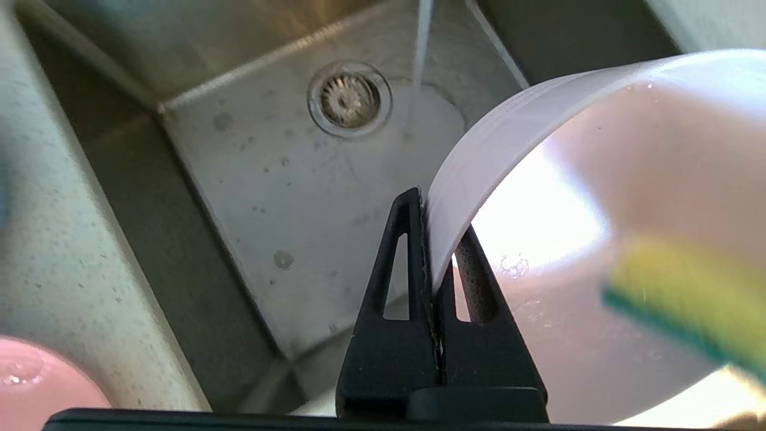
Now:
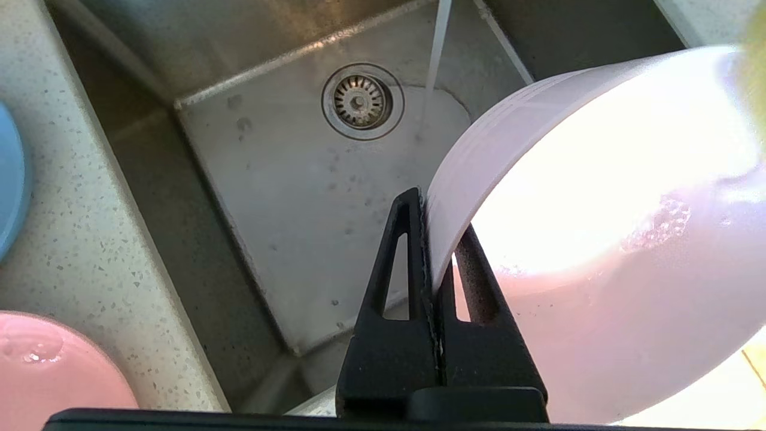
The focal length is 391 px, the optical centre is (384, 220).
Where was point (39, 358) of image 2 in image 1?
[19, 379]
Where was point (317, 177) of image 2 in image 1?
[305, 178]
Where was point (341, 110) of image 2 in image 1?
[328, 109]
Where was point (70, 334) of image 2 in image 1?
[50, 355]
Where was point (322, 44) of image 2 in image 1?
[306, 42]
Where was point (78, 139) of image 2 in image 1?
[52, 153]
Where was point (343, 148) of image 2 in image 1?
[331, 148]
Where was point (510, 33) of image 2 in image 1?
[498, 25]
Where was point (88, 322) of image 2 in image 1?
[69, 340]
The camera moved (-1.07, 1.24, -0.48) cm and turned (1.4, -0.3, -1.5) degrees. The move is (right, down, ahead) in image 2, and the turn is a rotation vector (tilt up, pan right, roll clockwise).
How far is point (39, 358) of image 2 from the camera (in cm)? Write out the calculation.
Match in image 1: (19, 379)
Lens distortion: small
Without the rotation = (19, 379) rotated by (-1.4, 0.3, 1.5) degrees = (15, 380)
Parallax in x = 15 - 39 = -24 px
Pixels from centre = 15 - 384 = -369 px
Depth = (focal length * move right - pixels from centre * move ahead) / parallax = (391 * (-1.07) - (-369) * (-0.48)) / (-24) = (-418.37 - 177.12) / (-24) = -595.49 / (-24) = 24.8 cm
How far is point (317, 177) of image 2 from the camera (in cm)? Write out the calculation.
Match in image 1: (305, 178)
Lens distortion: small
Without the rotation = (305, 178) rotated by (-1.4, 0.3, 1.5) degrees = (308, 186)
Parallax in x = 308 - 317 = -9 px, too small to triangulate
Depth by eye: about 52.6 cm
